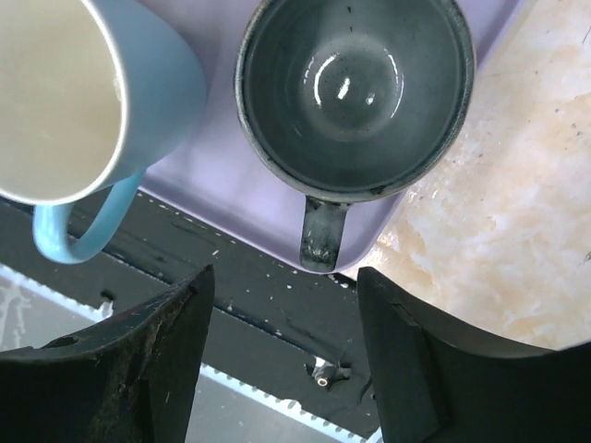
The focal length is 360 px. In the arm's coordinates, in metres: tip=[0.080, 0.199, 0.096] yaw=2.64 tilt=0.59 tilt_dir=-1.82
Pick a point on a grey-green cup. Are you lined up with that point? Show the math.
Grey-green cup: pixel (355, 92)
Where the gripper would land: (310, 216)
Gap right in the picture ≈ 0.024 m
Gap up in the picture ≈ 0.075 m
Picture right, in the arm's axes = (cos(yaw), sin(yaw)) = (cos(2.64), sin(2.64)) = (-0.877, 0.481)
Picture up, in the arm's axes = (-sin(yaw), cos(yaw)) = (-0.481, -0.877)
Move = gap right × picture right + gap up × picture up = 0.024 × (-0.877, 0.481) + 0.075 × (-0.481, -0.877) = (-0.057, -0.054) m
Goal = tip + move = (0.080, 0.199) + (-0.057, -0.054) = (0.023, 0.145) m
Length of the move = √((-0.057)² + (-0.054)²) = 0.079 m
Lined up (within 0.02 m)? 0.079 ≥ 0.02, so no
